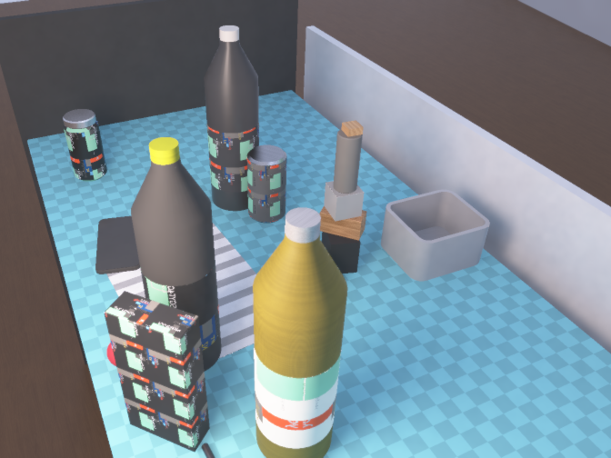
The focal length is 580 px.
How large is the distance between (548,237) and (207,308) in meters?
0.539

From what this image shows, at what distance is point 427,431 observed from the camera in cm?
69.5

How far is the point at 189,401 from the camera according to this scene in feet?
1.980

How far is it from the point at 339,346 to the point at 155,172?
0.256 meters

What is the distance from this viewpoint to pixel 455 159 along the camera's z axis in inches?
41.57

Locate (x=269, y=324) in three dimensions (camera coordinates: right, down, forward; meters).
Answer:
(-0.032, 0.086, 0.524)

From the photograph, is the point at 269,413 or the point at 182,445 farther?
the point at 182,445

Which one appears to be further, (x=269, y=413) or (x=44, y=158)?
(x=44, y=158)

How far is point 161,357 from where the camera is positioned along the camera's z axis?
22.59 inches

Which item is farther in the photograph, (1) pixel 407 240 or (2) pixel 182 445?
(1) pixel 407 240

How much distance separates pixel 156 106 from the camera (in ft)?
4.353

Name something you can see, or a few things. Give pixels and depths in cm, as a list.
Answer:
- cylinder [346, 163]: 81.6 cm
- bottle [231, 120]: 93.4 cm
- phone [116, 246]: 93.1 cm

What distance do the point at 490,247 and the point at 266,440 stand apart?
57.5cm

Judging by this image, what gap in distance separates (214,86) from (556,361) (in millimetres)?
629

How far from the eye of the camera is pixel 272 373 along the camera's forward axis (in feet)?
1.839

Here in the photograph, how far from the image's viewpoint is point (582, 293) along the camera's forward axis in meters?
0.882

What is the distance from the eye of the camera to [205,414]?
0.655 meters

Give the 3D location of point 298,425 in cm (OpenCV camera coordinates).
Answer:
(-0.7, 20.2, 59.9)
